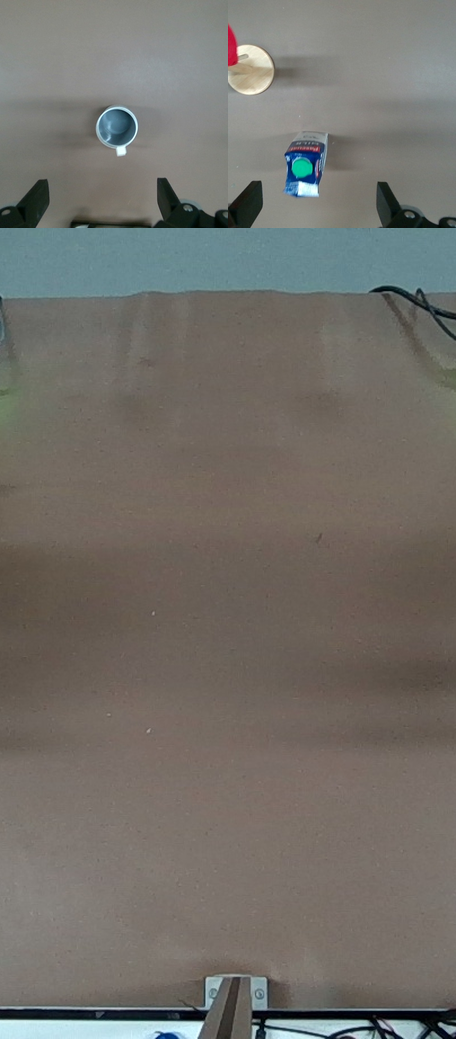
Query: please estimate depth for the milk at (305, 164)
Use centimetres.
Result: 34.0 centimeters
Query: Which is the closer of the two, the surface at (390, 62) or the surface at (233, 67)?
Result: The surface at (233, 67)
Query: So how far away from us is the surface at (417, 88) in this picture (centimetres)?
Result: 52.7 centimeters
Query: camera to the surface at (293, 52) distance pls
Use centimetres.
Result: 50.2 centimeters
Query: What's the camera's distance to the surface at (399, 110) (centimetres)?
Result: 53.3 centimeters
